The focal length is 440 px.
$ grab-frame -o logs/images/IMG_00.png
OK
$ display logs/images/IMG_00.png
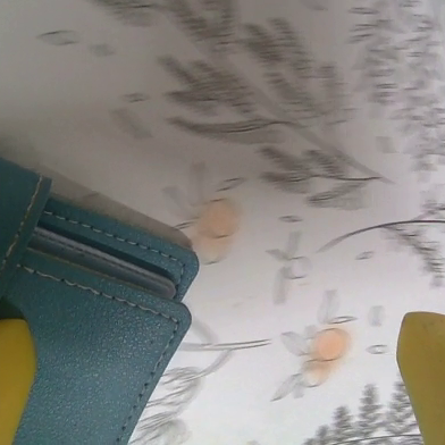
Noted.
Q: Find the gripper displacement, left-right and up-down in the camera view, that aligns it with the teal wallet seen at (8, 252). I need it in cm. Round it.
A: 4 left, 2 up
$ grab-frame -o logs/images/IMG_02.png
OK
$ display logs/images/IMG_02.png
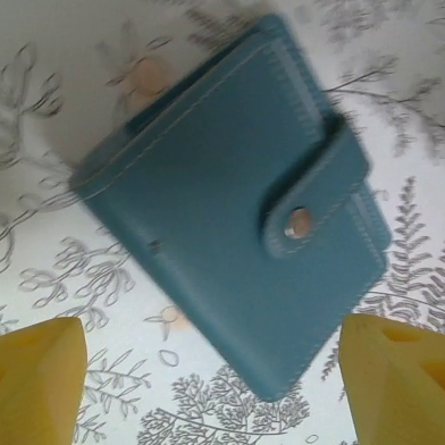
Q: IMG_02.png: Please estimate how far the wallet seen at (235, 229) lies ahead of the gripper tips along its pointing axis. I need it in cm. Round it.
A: 4
